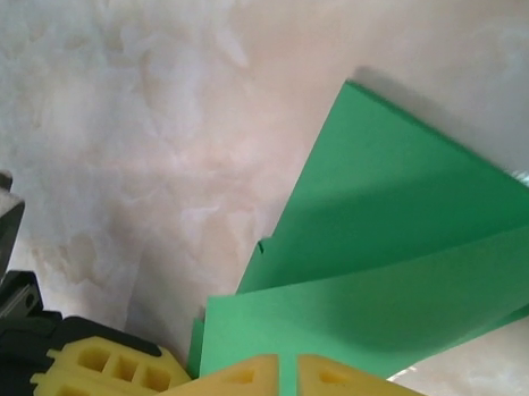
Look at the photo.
### how far sideways is the paper located at 422,236 from the tool tip
Reply in plain English.
In the left-right direction, the paper located at 422,236 is displaced from the claw by 3.4 centimetres right.

### Looking at the wrist feed, should the fingers be moved up or down to point at the paper located at 422,236? Reply in plain English.
For the jaws to point directly at the paper located at 422,236, the camera frame direction is up.

### How far ahead, along the approach direction, is the paper located at 422,236 from the gripper fingers? Reply in plain English.
The fingertips would draw level with the paper located at 422,236 after a forward move of 2.9 centimetres.

